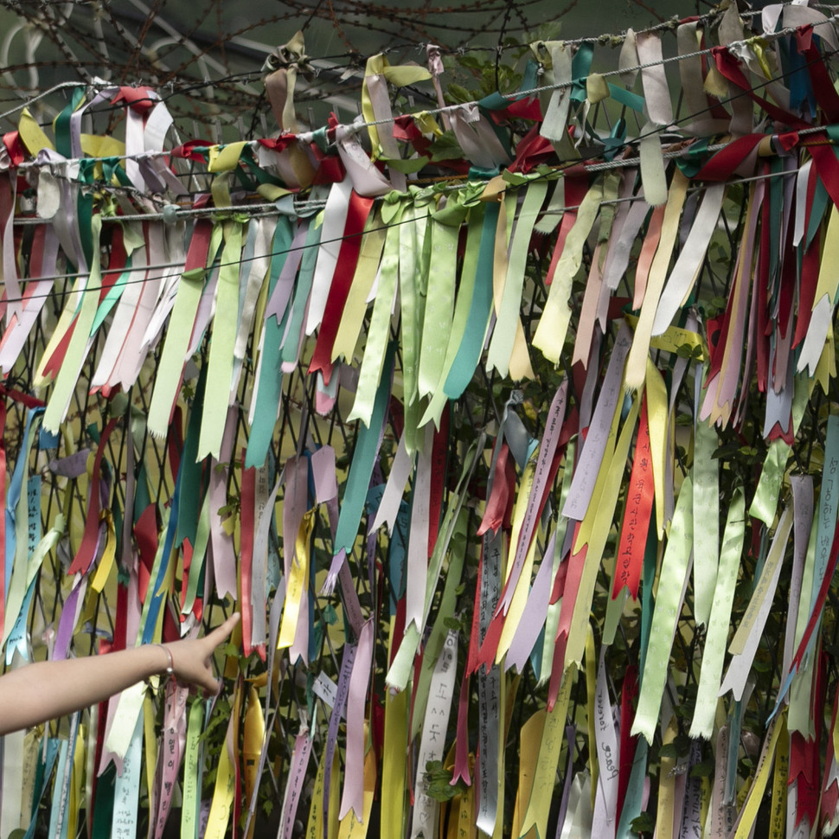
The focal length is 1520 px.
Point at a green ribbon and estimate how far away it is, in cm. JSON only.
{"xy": [666, 612], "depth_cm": 246.0}
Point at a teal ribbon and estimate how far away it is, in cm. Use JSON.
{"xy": [269, 358], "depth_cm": 267.0}
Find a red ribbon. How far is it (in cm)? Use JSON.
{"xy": [636, 514], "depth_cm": 247.3}
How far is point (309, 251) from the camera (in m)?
2.674
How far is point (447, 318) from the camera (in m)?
2.575
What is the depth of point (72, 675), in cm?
220.4
